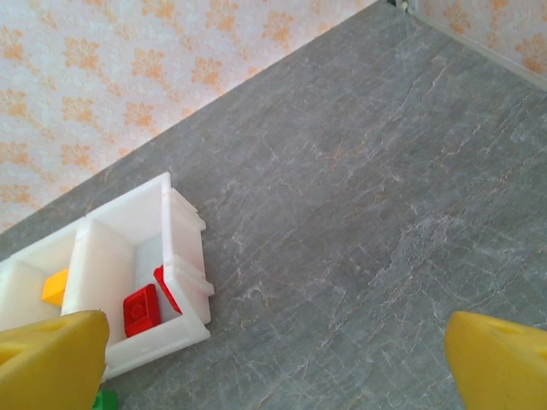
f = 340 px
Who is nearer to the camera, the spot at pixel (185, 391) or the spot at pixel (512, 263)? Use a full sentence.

Of the spot at pixel (185, 391) and the spot at pixel (512, 263), the lower depth value goes to the spot at pixel (512, 263).

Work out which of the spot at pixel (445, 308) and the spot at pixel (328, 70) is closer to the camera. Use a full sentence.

The nearer to the camera, of the spot at pixel (445, 308) and the spot at pixel (328, 70), is the spot at pixel (445, 308).

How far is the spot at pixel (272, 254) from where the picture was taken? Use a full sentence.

Measured from the camera, the spot at pixel (272, 254) is 14.0 inches away.

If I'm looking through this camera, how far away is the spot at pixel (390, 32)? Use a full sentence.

The scene depth at the spot at pixel (390, 32) is 19.1 inches.

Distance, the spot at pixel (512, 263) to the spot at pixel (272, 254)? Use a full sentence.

In the real scene, the spot at pixel (512, 263) and the spot at pixel (272, 254) are separated by 8.4 inches, point to point.

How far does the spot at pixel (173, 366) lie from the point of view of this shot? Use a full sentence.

The distance from the camera to the spot at pixel (173, 366) is 13.1 inches.

